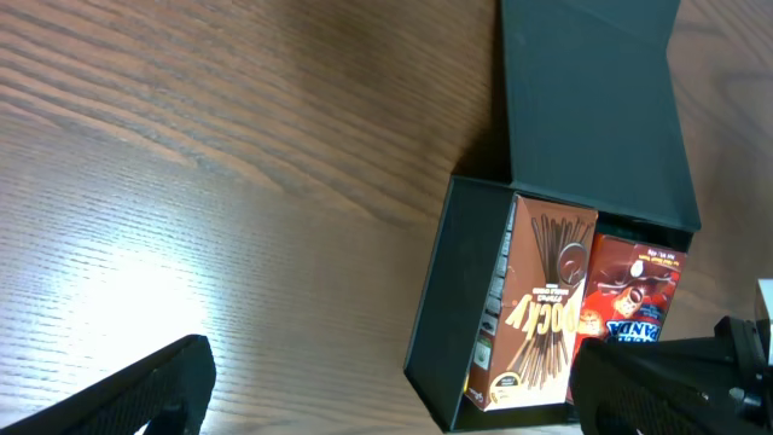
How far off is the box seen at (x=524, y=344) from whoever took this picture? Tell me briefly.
The range from the camera to the box seen at (x=524, y=344) is 27.4 cm.
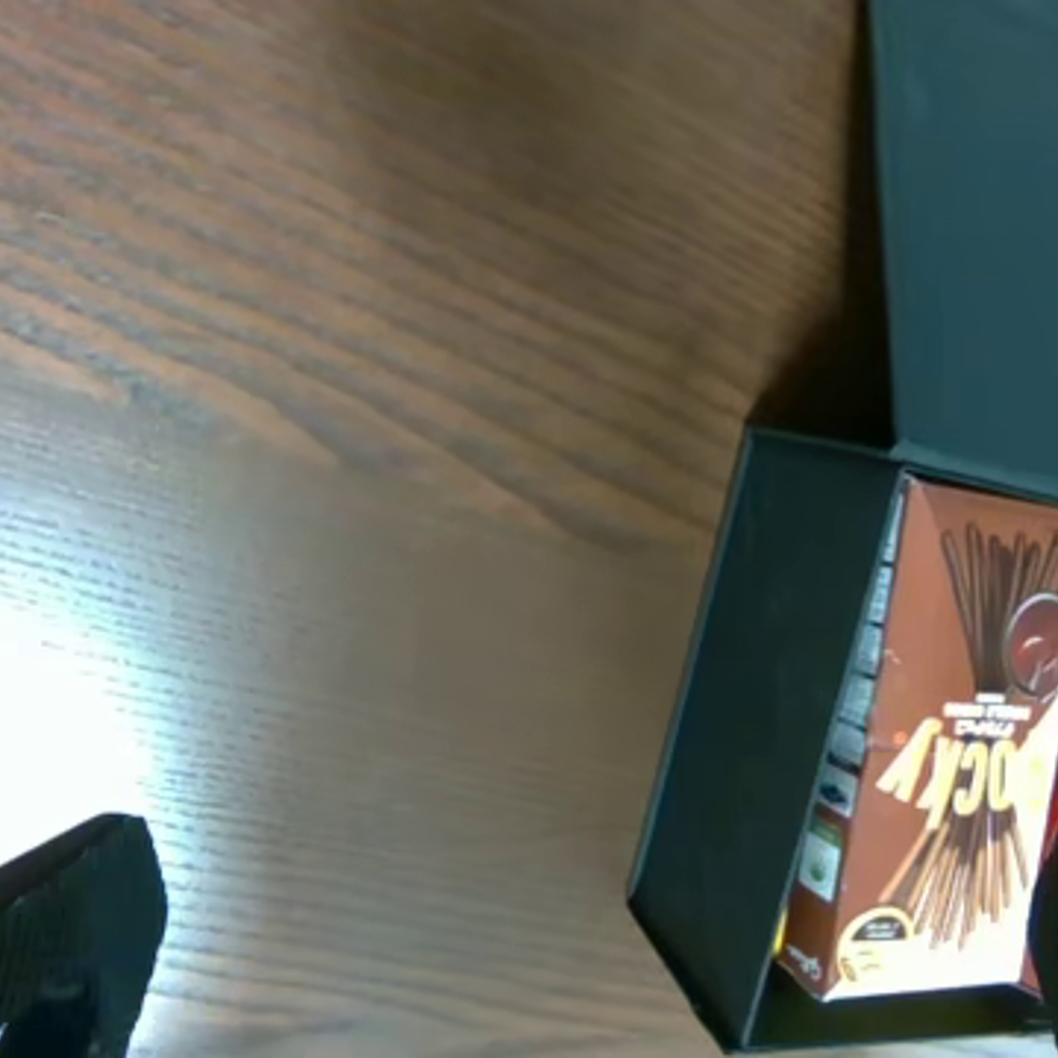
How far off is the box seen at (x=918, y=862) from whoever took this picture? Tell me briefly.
The range from the camera to the box seen at (x=918, y=862) is 27.4 cm.
